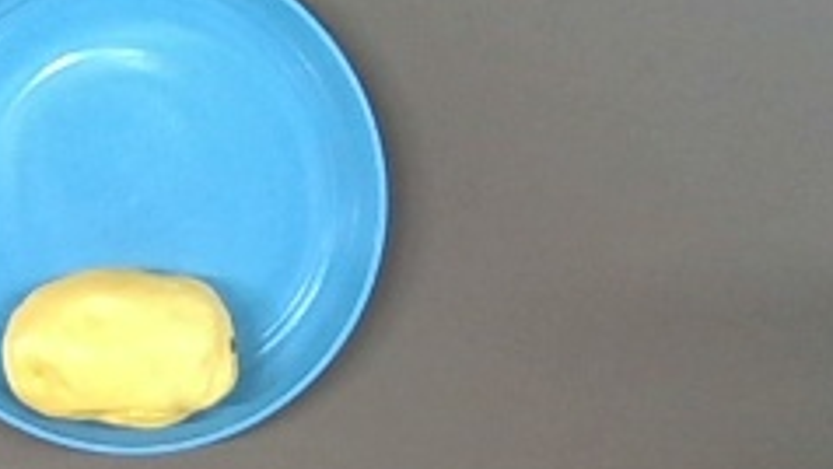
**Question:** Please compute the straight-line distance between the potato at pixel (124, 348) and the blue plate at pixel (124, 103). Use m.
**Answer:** 0.099 meters

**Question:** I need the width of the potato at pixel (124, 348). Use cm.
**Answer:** 5.8 centimeters

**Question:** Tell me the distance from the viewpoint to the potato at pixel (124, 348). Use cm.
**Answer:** 50.4 centimeters

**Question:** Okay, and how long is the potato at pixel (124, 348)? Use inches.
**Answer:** 3.4 inches

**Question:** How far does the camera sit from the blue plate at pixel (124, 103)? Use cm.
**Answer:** 52.6 centimeters

